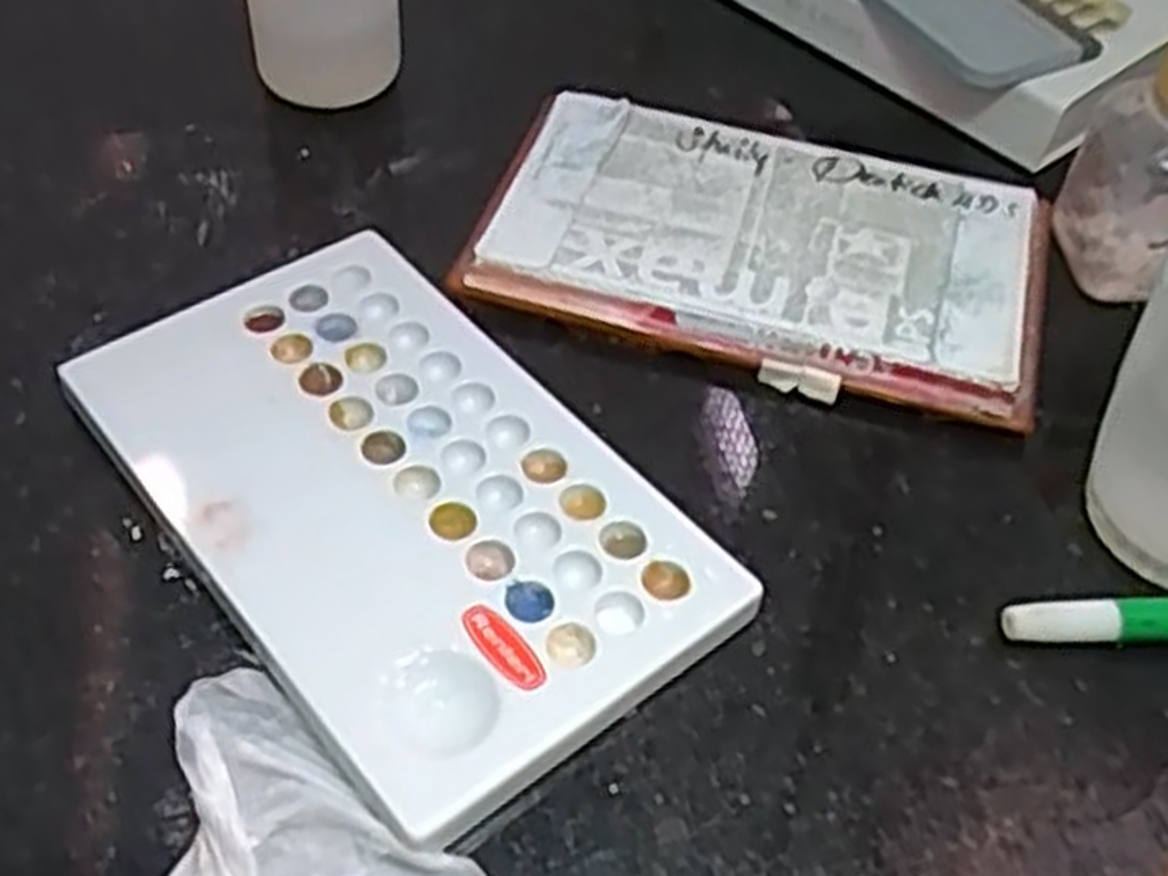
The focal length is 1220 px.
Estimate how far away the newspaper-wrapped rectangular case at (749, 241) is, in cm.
34.2
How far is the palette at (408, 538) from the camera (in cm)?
28.6
